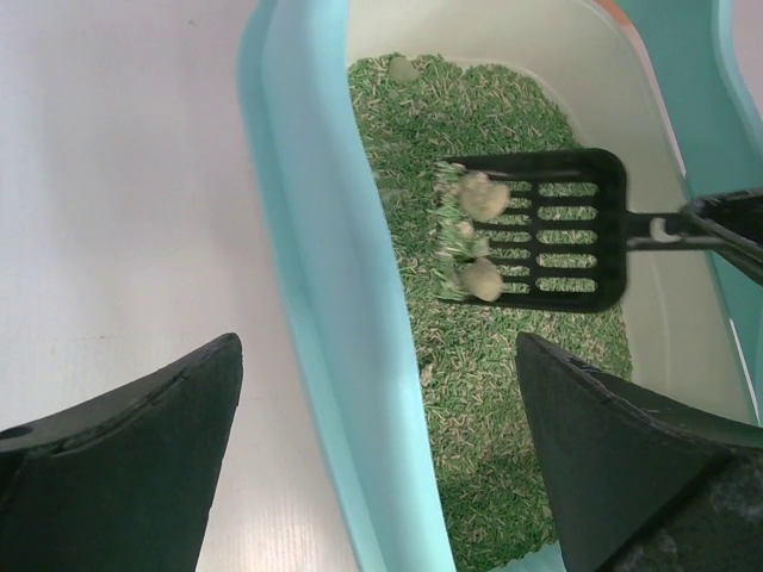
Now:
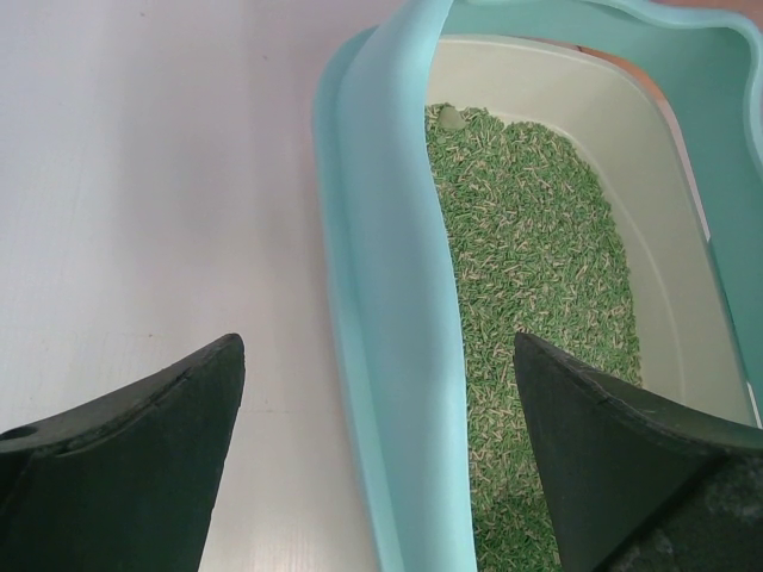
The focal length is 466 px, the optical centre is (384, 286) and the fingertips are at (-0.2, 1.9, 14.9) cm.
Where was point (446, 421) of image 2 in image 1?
[403, 411]
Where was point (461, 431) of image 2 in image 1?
[419, 419]
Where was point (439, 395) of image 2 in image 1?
[393, 387]
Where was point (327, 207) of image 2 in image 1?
[263, 187]
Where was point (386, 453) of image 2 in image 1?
[349, 440]
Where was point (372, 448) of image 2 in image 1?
[335, 436]
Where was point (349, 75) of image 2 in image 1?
[271, 31]
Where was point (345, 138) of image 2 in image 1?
[273, 108]
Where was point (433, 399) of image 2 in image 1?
[387, 392]
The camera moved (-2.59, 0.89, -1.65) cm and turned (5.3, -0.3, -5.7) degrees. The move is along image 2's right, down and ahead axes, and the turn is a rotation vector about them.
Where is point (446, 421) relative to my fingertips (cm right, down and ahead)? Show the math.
Match in image 1: (403, 411)
Lens distortion: small
Corrected for the turn = (403, 411) rotated by (-5.3, 0.3, 5.7) degrees = (391, 460)
Disparity in x = 391 − 446 = -55 px
Pixels from centre = 391 − 384 = 7 px
Depth = (focal length × move right − pixels from centre × move ahead) ÷ disparity = (466 × (-2.59) − 7 × (-1.65)) ÷ (-55) = (-1206.94 − (-11.55)) ÷ (-55) = -1195.39 ÷ (-55) = 21.7 cm
Right of the camera = (x − centre x) × depth ÷ focal length = (446 − 384) × 21.7 ÷ 466 = 2.9 cm
Down from the camera = (y − centre y) × depth ÷ focal length = (421 − 286) × 21.7 ÷ 466 = 6.3 cm
Offset = (right, down, depth) − fingertips = (2.9, 6.3, 21.7) − (-0.2, 1.9, 14.9) = (3.1, 4.4, 6.8) cm
Between the fingers? no
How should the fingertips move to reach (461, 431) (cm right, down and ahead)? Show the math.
Match in image 1: (419, 419)
Lens distortion: small
Corrected for the turn = (419, 419) rotated by (-5.3, 0.3, 5.7) degrees = (407, 470)
Disparity in x = 407 − 461 = -54 px
Pixels from centre = 407 − 384 = 23 px
Depth = (focal length × move right − pixels from centre × move ahead) ÷ disparity = (466 × (-2.59) − 23 × (-1.65)) ÷ (-54) = (-1206.94 − (-37.95)) ÷ (-54) = -1168.99 ÷ (-54) = 21.6 cm
Right of the camera = (x − centre x) × depth ÷ focal length = (461 − 384) × 21.6 ÷ 466 = 3.6 cm
Down from the camera = (y − centre y) × depth ÷ focal length = (431 − 286) × 21.6 ÷ 466 = 6.7 cm
Offset = (right, down, depth) − fingertips = (3.6, 6.7, 21.6) − (-0.2, 1.9, 14.9) = (3.8, 4.8, 6.7) cm
Between the fingers? no
